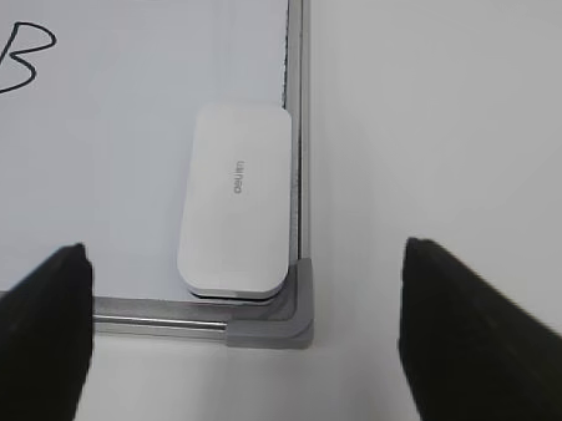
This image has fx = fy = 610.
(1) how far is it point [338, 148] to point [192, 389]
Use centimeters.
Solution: That's roughly 18.4 centimeters.
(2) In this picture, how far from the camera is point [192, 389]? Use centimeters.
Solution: 33.0 centimeters or so.
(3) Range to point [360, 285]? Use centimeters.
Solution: I'd say 36.6 centimeters.
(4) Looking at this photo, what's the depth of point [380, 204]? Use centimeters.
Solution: I'd say 39.7 centimeters.
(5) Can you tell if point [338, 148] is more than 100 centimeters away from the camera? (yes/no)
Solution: no
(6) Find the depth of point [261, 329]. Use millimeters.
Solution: Maybe 337 millimeters.
